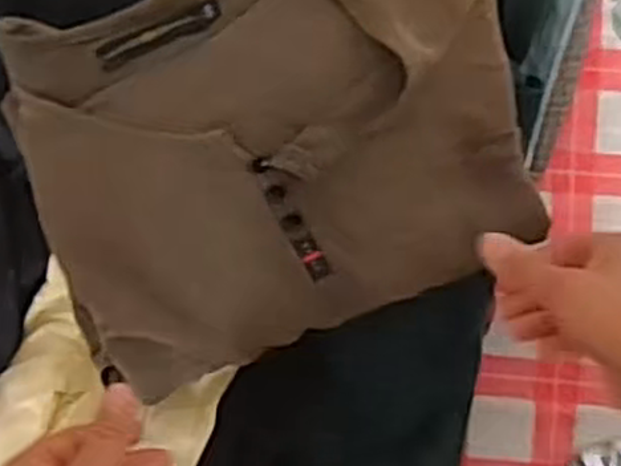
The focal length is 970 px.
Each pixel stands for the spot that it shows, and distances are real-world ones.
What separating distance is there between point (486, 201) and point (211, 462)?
21.2 cm

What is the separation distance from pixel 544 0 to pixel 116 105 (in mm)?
260

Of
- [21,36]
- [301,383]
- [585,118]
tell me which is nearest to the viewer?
[21,36]

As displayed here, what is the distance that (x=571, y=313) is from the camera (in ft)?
1.55

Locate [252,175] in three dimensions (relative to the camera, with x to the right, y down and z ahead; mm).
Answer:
(-29, -29, 490)

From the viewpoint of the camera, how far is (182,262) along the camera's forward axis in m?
0.49

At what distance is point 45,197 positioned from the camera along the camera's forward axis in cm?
49.6

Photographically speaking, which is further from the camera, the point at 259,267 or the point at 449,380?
the point at 449,380

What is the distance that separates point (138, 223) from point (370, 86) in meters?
0.14

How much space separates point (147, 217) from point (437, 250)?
0.15 meters

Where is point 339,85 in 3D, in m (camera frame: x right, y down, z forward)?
(0.014, -0.074, 0.488)

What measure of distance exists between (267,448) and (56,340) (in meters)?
0.14

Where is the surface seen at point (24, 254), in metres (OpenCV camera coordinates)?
(-0.162, 0.012, 0.540)

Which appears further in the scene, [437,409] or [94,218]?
[437,409]

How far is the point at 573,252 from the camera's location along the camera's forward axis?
0.51 metres

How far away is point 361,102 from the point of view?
490 millimetres

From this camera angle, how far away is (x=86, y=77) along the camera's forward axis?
19.27 inches

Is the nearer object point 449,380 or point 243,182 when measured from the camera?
point 243,182

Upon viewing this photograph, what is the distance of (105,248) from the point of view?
1.607 ft

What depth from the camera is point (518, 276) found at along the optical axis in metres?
0.50

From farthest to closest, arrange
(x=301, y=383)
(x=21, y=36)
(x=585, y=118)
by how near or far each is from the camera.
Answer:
(x=585, y=118) → (x=301, y=383) → (x=21, y=36)

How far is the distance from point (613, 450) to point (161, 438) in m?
0.25

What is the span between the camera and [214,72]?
48.1 centimetres
